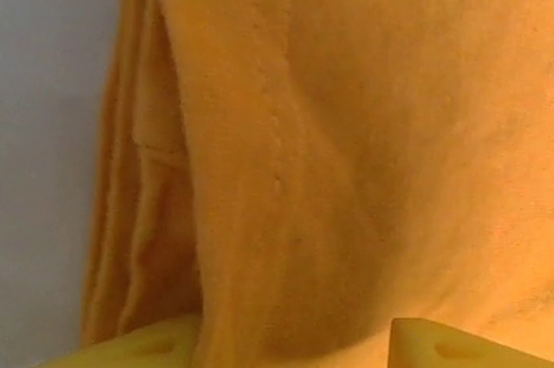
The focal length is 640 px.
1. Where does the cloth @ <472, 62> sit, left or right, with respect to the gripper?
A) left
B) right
B
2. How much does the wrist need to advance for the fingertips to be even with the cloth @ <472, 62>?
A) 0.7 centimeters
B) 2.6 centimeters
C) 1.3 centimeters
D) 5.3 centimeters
B
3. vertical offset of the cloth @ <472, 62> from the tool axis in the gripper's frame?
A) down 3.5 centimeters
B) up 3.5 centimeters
B
